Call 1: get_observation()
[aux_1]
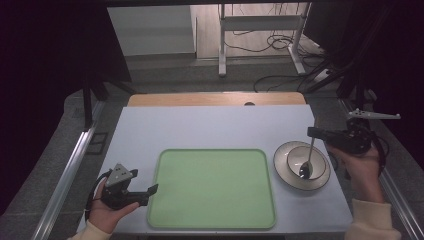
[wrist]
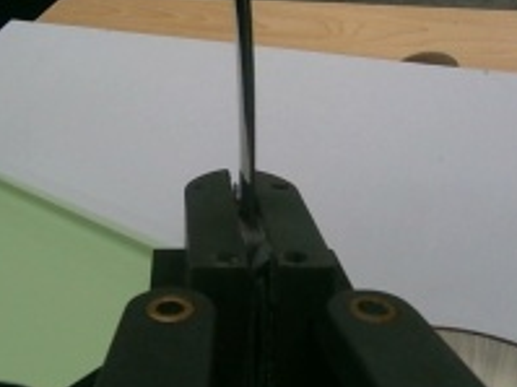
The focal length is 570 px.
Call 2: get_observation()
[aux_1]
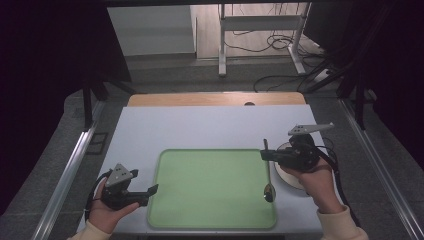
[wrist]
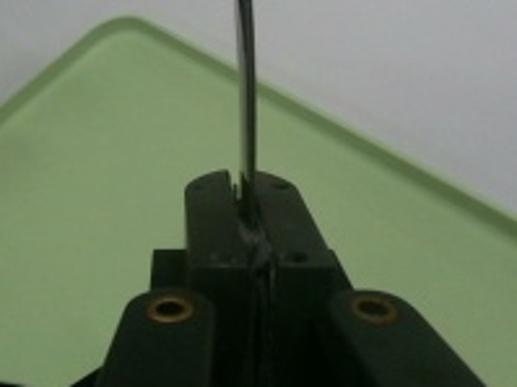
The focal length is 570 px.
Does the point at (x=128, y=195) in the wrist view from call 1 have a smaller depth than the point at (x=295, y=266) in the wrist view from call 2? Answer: no
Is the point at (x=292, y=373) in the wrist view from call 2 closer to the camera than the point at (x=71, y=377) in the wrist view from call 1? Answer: yes
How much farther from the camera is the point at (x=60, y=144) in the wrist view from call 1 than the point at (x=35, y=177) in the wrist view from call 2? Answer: 128 millimetres
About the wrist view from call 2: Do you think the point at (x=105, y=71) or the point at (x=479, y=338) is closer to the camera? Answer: the point at (x=479, y=338)
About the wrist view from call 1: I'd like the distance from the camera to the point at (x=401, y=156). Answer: 386 millimetres
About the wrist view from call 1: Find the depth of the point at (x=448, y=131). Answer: 390 millimetres
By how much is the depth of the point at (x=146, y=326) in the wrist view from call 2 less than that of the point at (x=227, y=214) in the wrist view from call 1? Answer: 28 millimetres
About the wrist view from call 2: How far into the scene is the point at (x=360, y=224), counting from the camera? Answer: 300 millimetres
